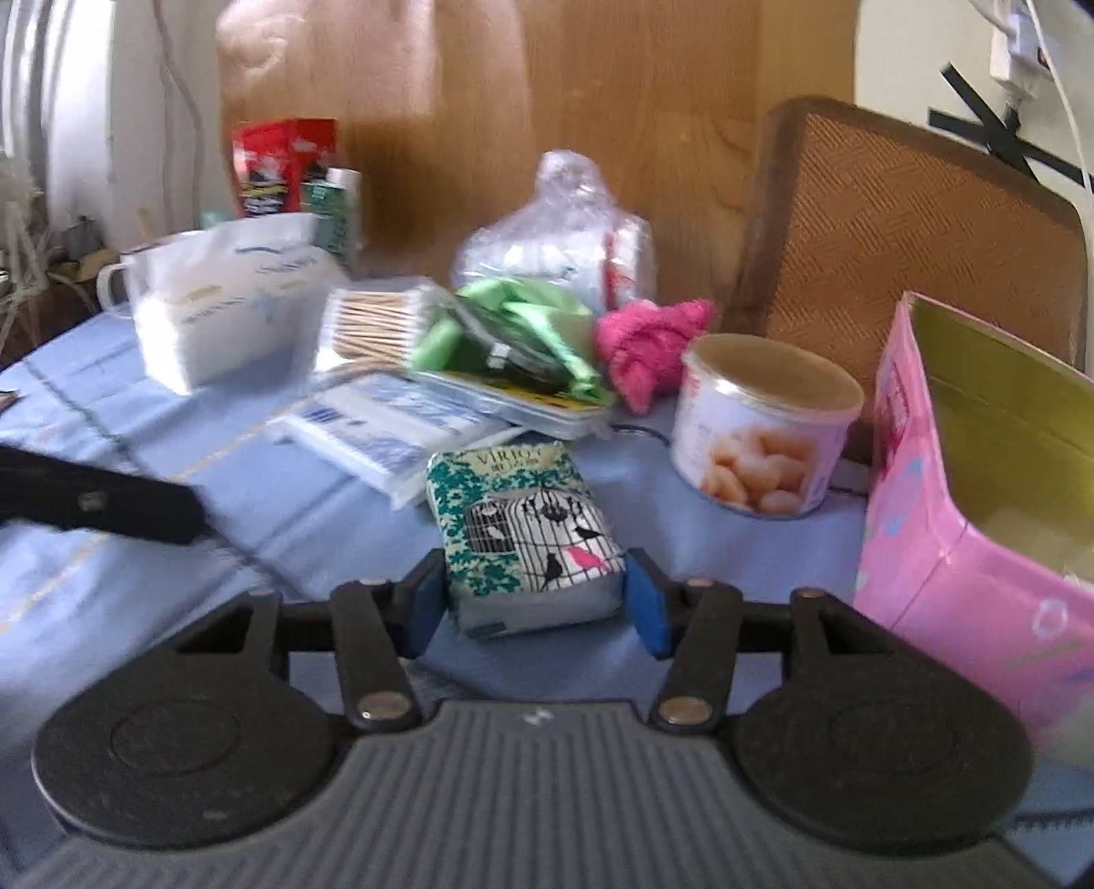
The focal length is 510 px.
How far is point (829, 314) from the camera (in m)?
0.361
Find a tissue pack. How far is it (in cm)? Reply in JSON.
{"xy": [523, 530], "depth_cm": 14.9}
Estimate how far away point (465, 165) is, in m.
0.473
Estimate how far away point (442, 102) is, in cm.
44.2
